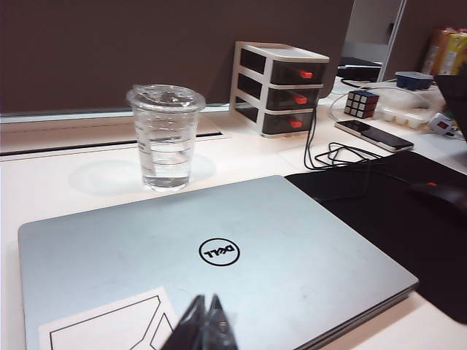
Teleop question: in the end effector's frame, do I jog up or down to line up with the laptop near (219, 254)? Down
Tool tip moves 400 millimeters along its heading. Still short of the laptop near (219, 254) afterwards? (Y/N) N
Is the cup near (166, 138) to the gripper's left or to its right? Left
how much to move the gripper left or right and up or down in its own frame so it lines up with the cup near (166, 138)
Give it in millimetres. 82 millimeters left; 75 millimeters down
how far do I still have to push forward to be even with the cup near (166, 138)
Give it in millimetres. 307 millimeters
